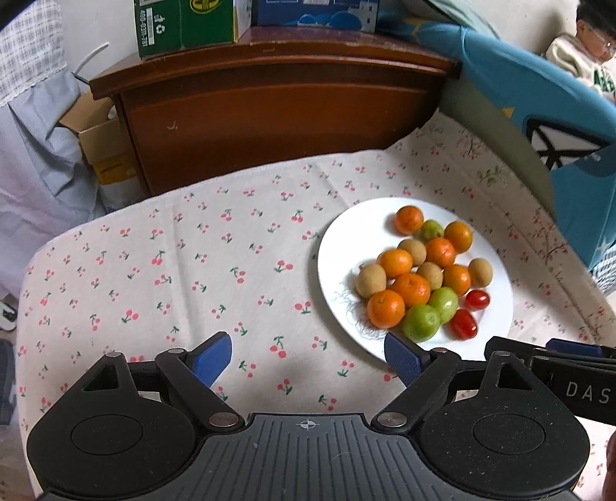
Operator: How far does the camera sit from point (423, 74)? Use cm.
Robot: 31.7
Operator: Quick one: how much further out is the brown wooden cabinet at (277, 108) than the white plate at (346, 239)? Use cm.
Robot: 4.9
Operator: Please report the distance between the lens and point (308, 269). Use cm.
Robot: 26.7
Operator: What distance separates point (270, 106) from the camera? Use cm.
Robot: 32.3
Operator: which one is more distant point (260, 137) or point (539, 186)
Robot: point (260, 137)
